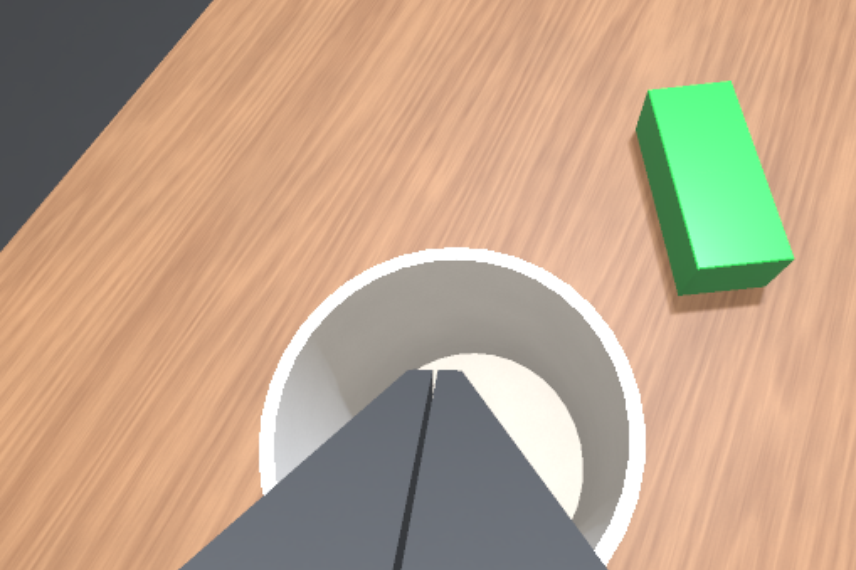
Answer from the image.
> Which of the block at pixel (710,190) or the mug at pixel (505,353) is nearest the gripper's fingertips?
mug
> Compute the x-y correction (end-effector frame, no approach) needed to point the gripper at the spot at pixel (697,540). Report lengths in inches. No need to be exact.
3 right, 4 down
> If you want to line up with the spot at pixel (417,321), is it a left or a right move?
left
